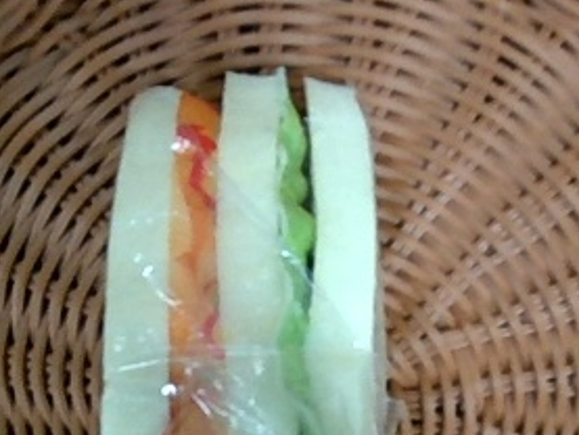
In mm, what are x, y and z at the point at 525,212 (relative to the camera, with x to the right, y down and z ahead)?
(57, -1, 191)

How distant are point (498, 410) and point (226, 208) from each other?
0.326ft

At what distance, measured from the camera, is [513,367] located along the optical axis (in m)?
0.20

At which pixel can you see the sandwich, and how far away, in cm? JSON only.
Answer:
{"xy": [243, 421], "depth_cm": 12.7}

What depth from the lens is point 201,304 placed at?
13.5 centimetres

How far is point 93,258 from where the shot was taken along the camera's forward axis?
0.20 meters

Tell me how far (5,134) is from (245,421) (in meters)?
0.11

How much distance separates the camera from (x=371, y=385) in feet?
0.44

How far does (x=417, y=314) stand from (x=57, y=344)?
0.09 meters

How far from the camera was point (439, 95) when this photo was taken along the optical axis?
0.620 feet

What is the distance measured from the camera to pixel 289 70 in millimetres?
193

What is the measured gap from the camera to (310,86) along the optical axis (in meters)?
0.16

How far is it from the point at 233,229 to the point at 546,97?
89 mm

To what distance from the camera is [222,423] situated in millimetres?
127

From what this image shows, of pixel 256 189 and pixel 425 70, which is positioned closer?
pixel 256 189

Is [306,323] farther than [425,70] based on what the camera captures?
No

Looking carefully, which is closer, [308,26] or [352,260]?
[352,260]

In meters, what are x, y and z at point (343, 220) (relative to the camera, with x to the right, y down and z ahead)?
(0.010, 0.001, 0.145)
